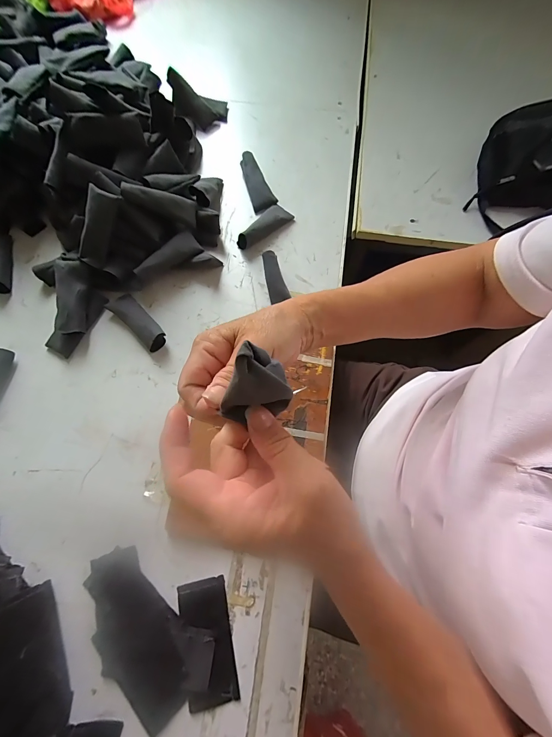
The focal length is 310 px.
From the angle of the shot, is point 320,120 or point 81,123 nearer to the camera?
point 81,123

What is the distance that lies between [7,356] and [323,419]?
456 millimetres

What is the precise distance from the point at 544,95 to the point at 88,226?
1.517 meters

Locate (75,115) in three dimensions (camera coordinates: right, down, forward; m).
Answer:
(-0.268, -0.338, 0.409)

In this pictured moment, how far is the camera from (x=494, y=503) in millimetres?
195

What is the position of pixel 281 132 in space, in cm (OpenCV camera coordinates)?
(1.0, -45.6, 59.2)

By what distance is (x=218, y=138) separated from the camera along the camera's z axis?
1.952 ft

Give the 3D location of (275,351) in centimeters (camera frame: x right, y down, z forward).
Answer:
(0.0, -1.2, 21.7)

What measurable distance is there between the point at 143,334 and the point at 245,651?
41.2cm

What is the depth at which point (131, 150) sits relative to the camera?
1.499 ft

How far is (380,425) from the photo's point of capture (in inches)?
15.73

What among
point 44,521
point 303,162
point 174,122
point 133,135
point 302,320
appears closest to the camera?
point 302,320

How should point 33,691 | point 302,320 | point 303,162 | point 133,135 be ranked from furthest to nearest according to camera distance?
1. point 303,162
2. point 133,135
3. point 33,691
4. point 302,320

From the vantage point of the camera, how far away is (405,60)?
0.774 m

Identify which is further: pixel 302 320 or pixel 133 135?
pixel 133 135

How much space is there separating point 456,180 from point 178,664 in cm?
82.8

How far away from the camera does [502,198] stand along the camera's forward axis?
0.517 meters

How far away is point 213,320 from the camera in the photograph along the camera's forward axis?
0.470 meters

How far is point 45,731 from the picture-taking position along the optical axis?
304mm

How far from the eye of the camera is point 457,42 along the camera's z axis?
794 mm

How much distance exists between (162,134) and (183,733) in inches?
31.72

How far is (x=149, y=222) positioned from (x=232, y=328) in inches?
13.23

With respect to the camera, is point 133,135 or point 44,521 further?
point 133,135
